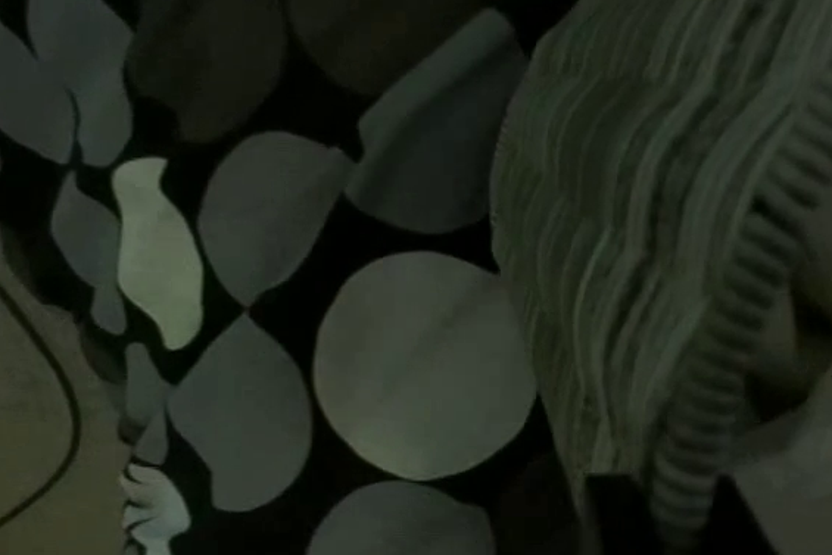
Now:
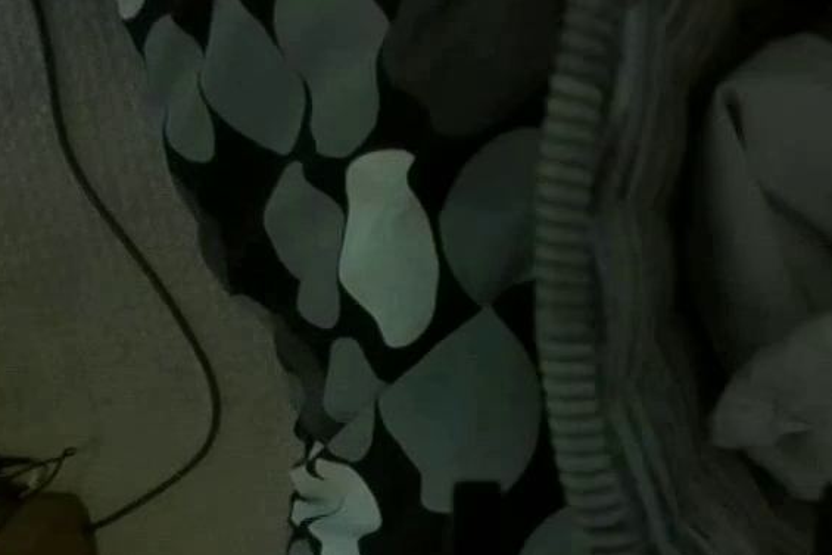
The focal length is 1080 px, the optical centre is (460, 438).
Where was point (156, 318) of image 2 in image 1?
[6, 331]
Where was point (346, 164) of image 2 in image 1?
[110, 172]
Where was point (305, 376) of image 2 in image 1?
[116, 382]
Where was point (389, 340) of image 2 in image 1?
[168, 343]
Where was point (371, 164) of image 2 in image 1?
[133, 171]
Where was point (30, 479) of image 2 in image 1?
out of view
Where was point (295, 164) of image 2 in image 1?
[71, 173]
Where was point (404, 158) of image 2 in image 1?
[158, 164]
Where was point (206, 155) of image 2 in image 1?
out of view
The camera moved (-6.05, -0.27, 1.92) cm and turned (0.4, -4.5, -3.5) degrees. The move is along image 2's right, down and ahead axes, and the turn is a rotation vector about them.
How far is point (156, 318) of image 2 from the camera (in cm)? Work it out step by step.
Match in image 1: (6, 331)
Lens distortion: small
With the camera's turn undone = (6, 331) rotated by (-0.4, 4.5, 3.5) degrees = (110, 317)
Disparity in x = 110 − 156 = -46 px
Pixels from centre = 110 − 460 = -350 px
Depth = (focal length × move right − pixels from centre × move ahead) ÷ disparity = (1080 × (-6.05) − (-350) × 1.92) ÷ (-46) = (-6534 − (-672)) ÷ (-46) = -5862 ÷ (-46) = 127.4 cm
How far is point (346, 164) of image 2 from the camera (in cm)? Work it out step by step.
Match in image 1: (110, 172)
Lens distortion: small
With the camera's turn undone = (110, 172) rotated by (-0.4, 4.5, 3.5) degrees = (218, 168)
Disparity in x = 218 − 346 = -128 px
Pixels from centre = 218 − 460 = -242 px
Depth = (focal length × move right − pixels from centre × move ahead) ÷ disparity = (1080 × (-6.05) − (-242) × 1.92) ÷ (-128) = (-6534 − (-464.64)) ÷ (-128) = -6069.36 ÷ (-128) = 47.4 cm
